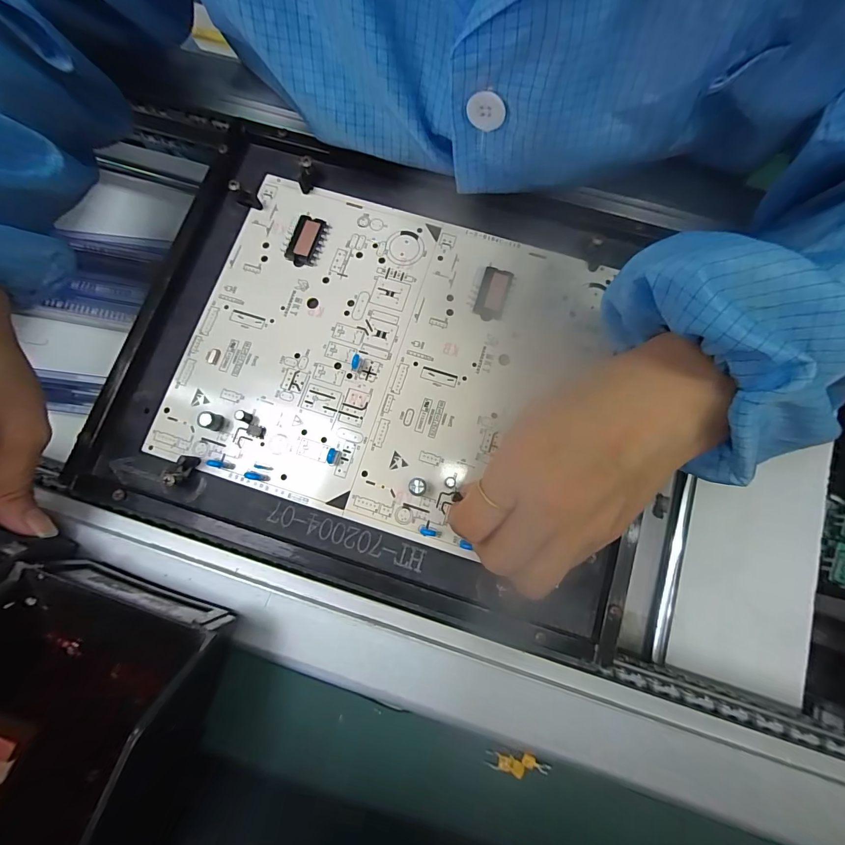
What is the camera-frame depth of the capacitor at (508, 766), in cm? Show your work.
Edges: (485, 763), (526, 767)
Physical size across the view ≈ 2.1 cm
Apparent size = √((526 - 485)² + (767 - 763)²) = 41 px
Focal length ≈ 390 px
Distance from the camera = focal length · physical size / apparent size = 390 · 2.1 / 41 = 20.0 cm
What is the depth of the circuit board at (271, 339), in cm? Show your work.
Edges: (344, 195), (250, 483)
Physical size across the view ≈ 19.7 cm
Apparent size = √((344 - 250)² + (483 - 195)²) = 303 px
Distance from the camera = focal length · physical size / apparent size = 390 · 19.7 / 303 = 25.4 cm
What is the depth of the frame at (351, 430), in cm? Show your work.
Edges: (110, 369), (637, 533)
Physical size across the view ≈ 35.1 cm
Apparent size = √((637 - 110)² + (533 - 369)²) = 552 px
Distance from the camera = focal length · physical size / apparent size = 390 · 35.1 / 552 = 24.8 cm
